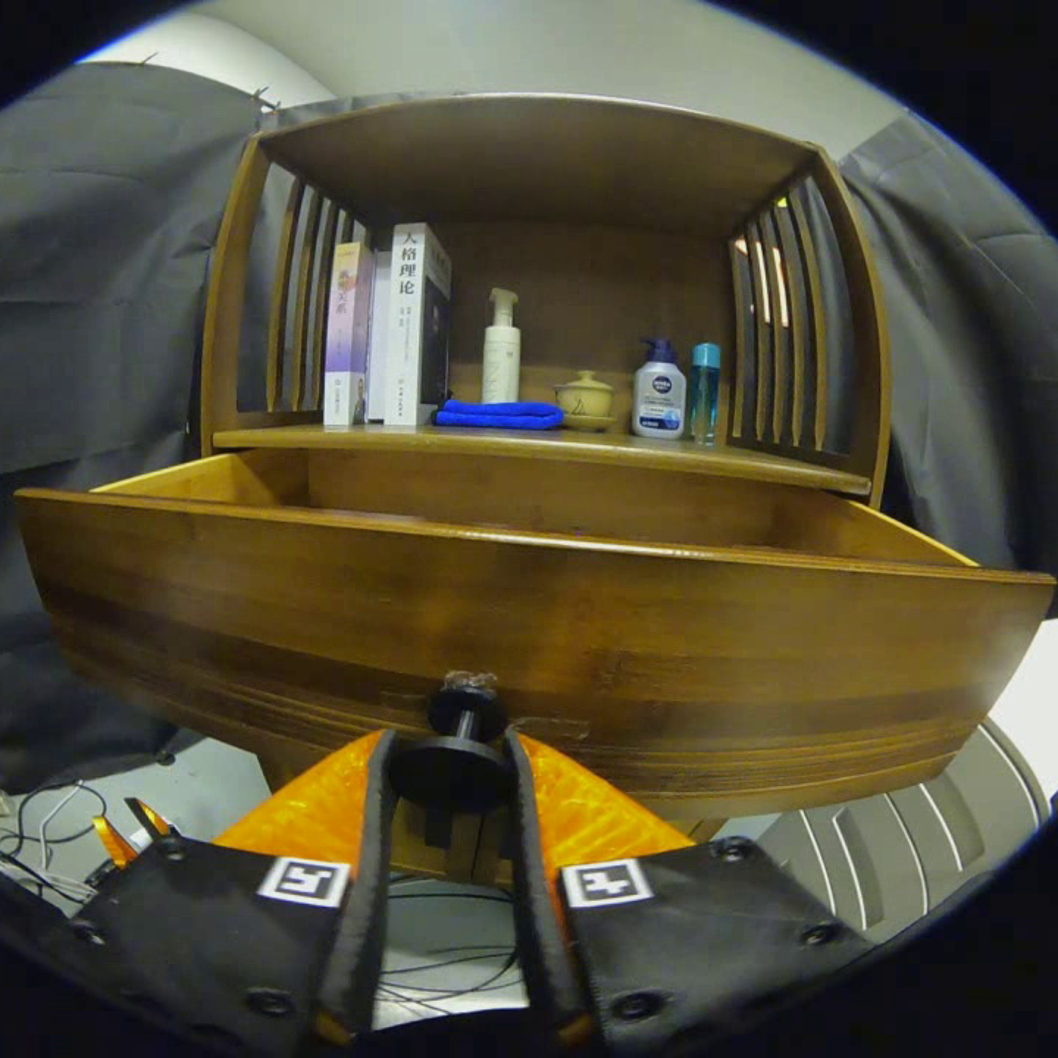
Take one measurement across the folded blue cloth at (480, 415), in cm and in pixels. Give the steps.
Actual span ≈ 13.9 cm
Edges: (434, 414), (565, 417)
Span in the image = √((565 - 434)² + (417 - 414)²) = 131 px
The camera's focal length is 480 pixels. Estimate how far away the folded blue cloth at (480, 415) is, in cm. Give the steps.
Depth = focal length · actual span / span in the image = 480 · 13.9 / 131 = 50.9 cm
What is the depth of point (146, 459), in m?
0.762
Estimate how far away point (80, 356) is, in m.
0.613
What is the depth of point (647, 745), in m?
0.146
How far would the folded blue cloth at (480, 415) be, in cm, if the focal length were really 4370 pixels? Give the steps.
Depth = focal length · actual span / span in the image = 4370 · 13.9 / 131 = 463.7 cm
